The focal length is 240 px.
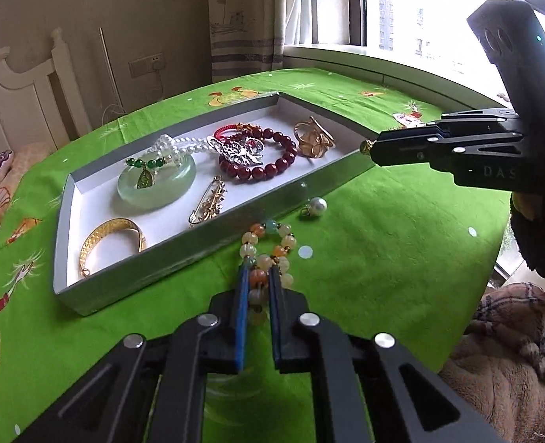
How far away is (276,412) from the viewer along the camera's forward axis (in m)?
0.091

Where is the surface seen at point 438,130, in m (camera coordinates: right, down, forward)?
(0.113, -0.059, 0.128)

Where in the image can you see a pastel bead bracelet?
[269, 252]

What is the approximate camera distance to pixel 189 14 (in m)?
0.730

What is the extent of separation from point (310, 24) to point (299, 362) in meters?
1.000

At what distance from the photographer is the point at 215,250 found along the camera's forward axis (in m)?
0.157

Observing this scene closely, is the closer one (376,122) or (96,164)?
(96,164)

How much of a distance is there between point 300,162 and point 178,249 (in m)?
0.141

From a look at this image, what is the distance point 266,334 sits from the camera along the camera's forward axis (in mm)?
125

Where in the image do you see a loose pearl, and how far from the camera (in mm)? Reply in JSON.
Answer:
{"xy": [317, 205], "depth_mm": 173}

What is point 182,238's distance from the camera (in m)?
0.133

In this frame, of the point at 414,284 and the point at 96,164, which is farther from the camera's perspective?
the point at 96,164

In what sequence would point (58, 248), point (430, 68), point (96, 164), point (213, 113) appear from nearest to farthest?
point (58, 248), point (96, 164), point (213, 113), point (430, 68)

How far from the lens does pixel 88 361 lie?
0.099 metres

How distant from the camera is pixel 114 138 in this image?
1.073ft

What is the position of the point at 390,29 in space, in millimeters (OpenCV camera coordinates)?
(508, -784, 679)

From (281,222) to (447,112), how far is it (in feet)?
1.454

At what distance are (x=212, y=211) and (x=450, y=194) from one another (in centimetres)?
21.8

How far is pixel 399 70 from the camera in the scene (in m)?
0.410

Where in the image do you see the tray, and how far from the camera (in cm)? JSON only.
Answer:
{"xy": [197, 238], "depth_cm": 14.0}
